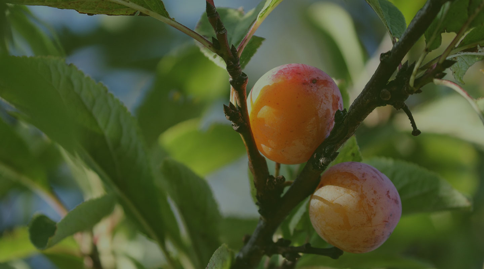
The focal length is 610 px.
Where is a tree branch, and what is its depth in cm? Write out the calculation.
Pixel: (303, 248)
Opposite edges: (268, 248), (342, 252)
Apparent span = sqrt((342 - 268)^2 + (252 - 248)^2) = 74 px
True span: about 2.3 cm
Distance = focal length * true span / apparent span = 610 * 2.3 / 74 = 19.0 cm
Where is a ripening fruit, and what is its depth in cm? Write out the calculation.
Pixel: (292, 112)
Opposite edges: (271, 159), (312, 66)
Apparent span = sqrt((312 - 271)^2 + (159 - 66)^2) = 102 px
True span: about 2.9 cm
Distance = focal length * true span / apparent span = 610 * 2.9 / 102 = 17.3 cm
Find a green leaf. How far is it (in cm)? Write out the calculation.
Pixel: (419, 187)
Opposite edges: (365, 160), (469, 208)
Apparent span = sqrt((469 - 365)^2 + (208 - 160)^2) = 115 px
True span: about 4.3 cm
Distance = focal length * true span / apparent span = 610 * 4.3 / 115 = 22.8 cm
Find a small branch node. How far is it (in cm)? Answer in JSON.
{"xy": [235, 117], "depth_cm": 16.9}
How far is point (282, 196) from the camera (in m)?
0.19
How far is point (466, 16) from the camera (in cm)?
15.9
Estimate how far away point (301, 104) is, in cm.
17.7
